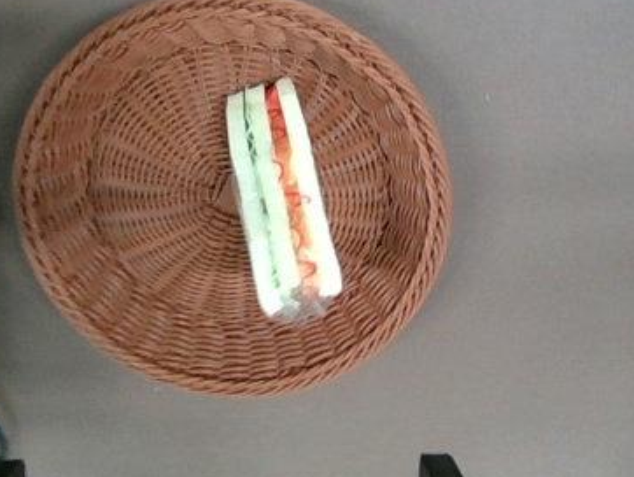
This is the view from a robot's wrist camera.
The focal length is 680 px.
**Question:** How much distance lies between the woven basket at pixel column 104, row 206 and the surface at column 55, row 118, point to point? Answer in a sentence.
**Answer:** The surface at column 55, row 118 lies at a distance from the woven basket at pixel column 104, row 206 of about 8.4 centimetres.

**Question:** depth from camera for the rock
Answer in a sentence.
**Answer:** This photo doesn't show any rock.

